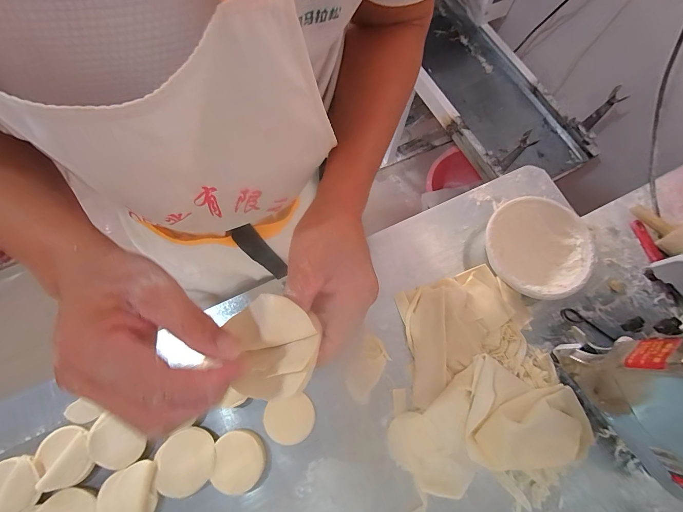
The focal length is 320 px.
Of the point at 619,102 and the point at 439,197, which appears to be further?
the point at 439,197

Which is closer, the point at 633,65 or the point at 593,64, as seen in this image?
the point at 633,65

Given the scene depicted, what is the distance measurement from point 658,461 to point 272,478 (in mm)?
579

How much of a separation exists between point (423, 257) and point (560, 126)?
0.809 metres

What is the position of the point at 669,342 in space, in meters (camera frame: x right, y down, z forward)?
(0.376, 0.100, 0.366)

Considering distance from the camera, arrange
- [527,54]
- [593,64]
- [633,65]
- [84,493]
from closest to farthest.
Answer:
[84,493]
[633,65]
[593,64]
[527,54]

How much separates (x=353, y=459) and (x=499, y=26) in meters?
1.417

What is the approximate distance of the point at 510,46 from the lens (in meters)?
1.108

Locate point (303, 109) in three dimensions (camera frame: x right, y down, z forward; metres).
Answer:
(-0.028, -0.107, 0.232)

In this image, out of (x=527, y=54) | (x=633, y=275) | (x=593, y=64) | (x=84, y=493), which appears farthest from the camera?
(x=527, y=54)

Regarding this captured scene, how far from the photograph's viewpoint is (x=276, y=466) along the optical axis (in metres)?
0.534

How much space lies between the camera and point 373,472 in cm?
52.2

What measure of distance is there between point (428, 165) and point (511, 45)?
59.3 centimetres

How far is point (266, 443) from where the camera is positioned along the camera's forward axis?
0.536 metres

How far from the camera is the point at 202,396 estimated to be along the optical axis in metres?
0.187

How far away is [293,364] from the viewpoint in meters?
0.223

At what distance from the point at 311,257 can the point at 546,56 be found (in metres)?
1.267

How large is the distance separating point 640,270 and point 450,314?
1.414 ft

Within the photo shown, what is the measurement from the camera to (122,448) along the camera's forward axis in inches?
20.40

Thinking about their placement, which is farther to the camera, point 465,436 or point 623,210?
point 623,210

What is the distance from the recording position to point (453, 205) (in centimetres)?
67.4

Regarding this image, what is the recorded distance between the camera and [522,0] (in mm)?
1025

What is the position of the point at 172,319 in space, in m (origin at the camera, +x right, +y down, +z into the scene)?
(-0.108, 0.041, 0.204)
